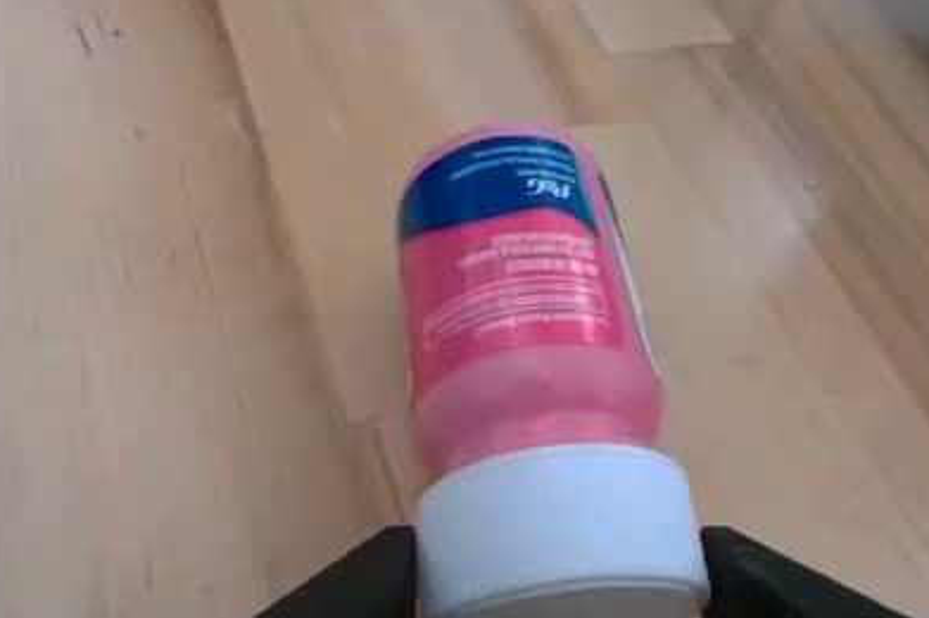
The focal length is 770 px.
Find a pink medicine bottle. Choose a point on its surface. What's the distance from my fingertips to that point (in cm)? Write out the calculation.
Where the fingertips would meet: at (569, 554), depth ~ 10.9 cm
Pink medicine bottle: at (554, 512), depth ~ 9.0 cm
Forward = object depth - fingertip depth = 9.0 - 10.9 = -1.9 cm
Right of the fingertips ~ -0.4 cm
Down from the fingertips ~ -0.8 cm
Straight-line distance = sqrt(forward**2 + right**2 + down**2) = sqrt((-1.9)**2 + (-0.4)**2 + (-0.8)**2) = 2.1 cm
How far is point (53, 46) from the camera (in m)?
0.171
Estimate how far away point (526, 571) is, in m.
0.087
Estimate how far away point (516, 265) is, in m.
0.106
